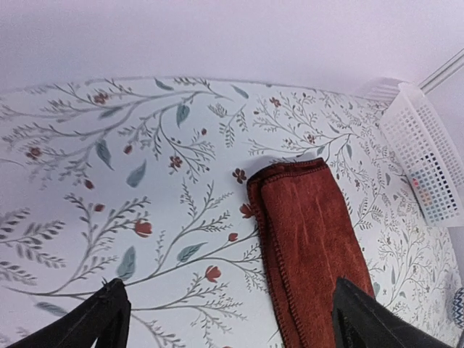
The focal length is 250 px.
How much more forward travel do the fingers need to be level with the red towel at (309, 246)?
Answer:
Along the gripper's pointing direction, the red towel lies ahead of the fingertips by 4.8 inches.
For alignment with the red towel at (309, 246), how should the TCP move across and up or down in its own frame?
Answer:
To center the red towel at (309, 246) on the tool axis, the gripper moves 3.3 inches right and 3.5 inches down.
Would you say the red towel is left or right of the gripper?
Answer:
In the photo, the red towel is found to the right of the gripper.
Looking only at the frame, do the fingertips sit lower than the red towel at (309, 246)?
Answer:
Yes.
